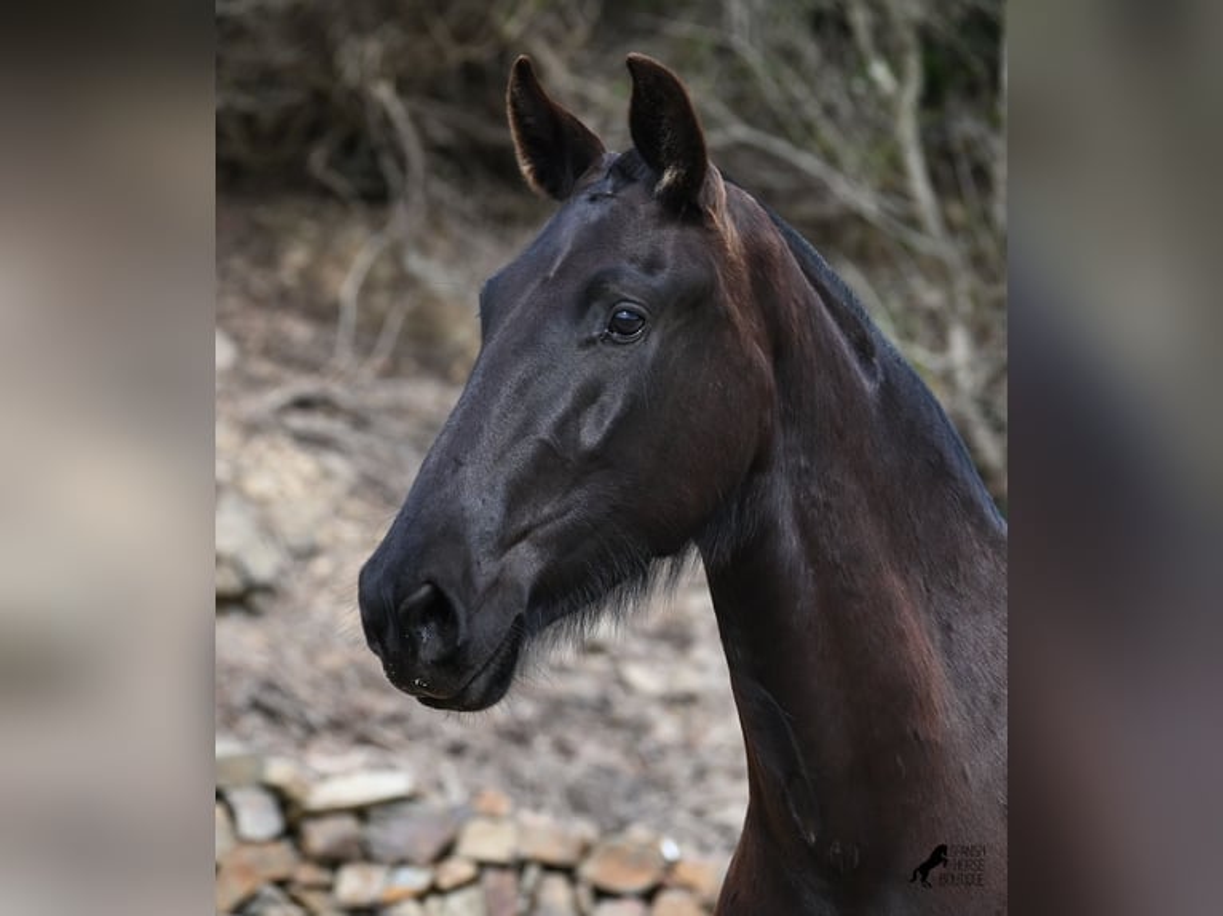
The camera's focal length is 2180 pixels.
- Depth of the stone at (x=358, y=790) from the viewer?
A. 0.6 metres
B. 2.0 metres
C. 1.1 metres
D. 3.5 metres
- D
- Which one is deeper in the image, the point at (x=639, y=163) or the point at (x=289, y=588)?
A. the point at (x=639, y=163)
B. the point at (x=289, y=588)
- B
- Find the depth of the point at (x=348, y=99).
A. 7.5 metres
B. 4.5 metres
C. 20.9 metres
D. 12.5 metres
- B
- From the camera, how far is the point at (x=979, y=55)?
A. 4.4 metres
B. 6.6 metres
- A
